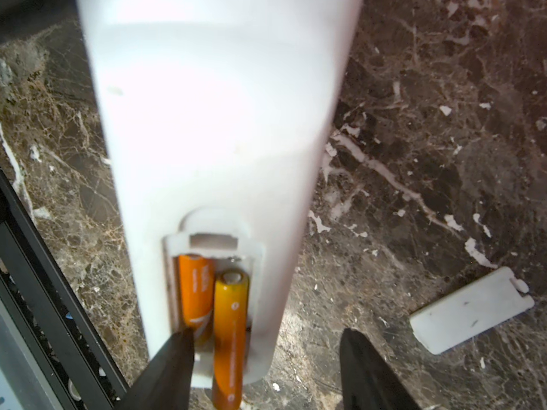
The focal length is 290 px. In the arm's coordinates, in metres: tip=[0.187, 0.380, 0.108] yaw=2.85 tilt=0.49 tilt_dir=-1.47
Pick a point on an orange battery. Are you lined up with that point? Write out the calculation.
Orange battery: at (197, 273)
Where the gripper would land: (260, 348)
Gap right in the picture ≈ -0.014 m
Gap up in the picture ≈ 0.028 m
Picture right, in the arm's axes = (cos(yaw), sin(yaw)) = (cos(2.85), sin(2.85)) = (-0.958, 0.287)
Picture up, in the arm's axes = (-sin(yaw), cos(yaw)) = (-0.287, -0.958)
Move = gap right × picture right + gap up × picture up = -0.014 × (-0.958, 0.287) + 0.028 × (-0.287, -0.958) = (0.005, -0.031) m
Goal = tip + move = (0.187, 0.380) + (0.005, -0.031) = (0.192, 0.349) m
Distance to move = √(0.005² + (-0.031)²) = 0.031 m
Lined up (within 0.02 m)? 0.031 ≥ 0.02, so no
